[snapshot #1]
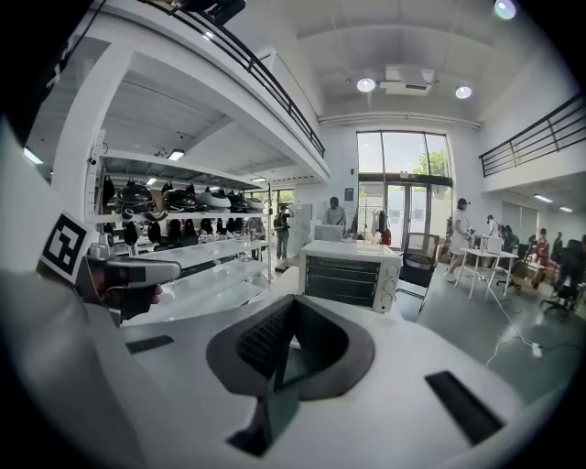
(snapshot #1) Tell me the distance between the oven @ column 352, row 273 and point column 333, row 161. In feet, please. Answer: 17 feet
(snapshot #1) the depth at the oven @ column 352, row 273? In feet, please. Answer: 2 feet
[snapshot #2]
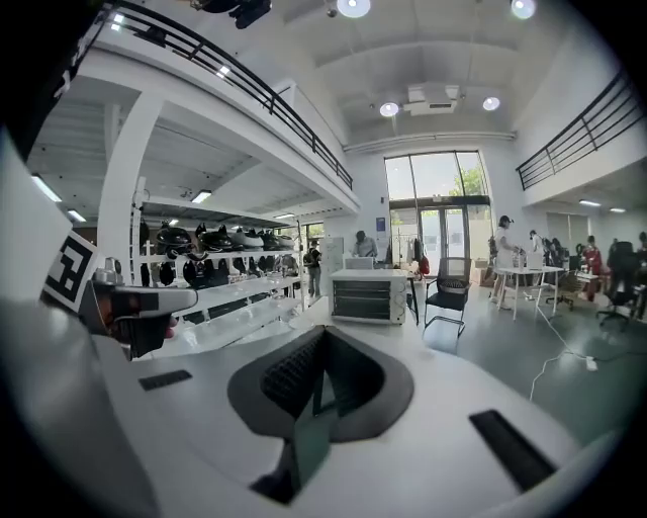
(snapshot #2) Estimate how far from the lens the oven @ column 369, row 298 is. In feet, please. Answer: 3 feet
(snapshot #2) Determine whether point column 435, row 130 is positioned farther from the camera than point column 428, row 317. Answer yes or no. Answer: yes
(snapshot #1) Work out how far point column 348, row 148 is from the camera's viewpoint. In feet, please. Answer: 15 feet
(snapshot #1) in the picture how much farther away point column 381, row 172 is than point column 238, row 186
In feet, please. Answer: 8 feet
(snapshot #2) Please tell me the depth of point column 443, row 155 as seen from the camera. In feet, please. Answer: 14 feet
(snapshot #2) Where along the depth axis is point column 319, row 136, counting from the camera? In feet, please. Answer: 12 feet
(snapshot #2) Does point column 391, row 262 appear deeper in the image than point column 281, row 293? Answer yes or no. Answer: yes
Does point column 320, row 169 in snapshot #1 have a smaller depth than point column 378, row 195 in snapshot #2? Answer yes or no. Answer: yes
